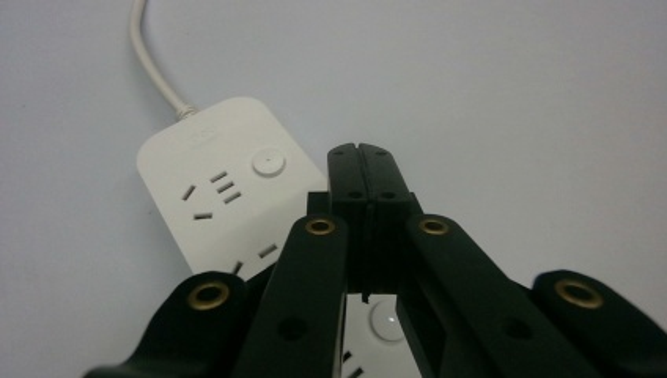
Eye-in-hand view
The round button is roughly 1.5 centimeters across.
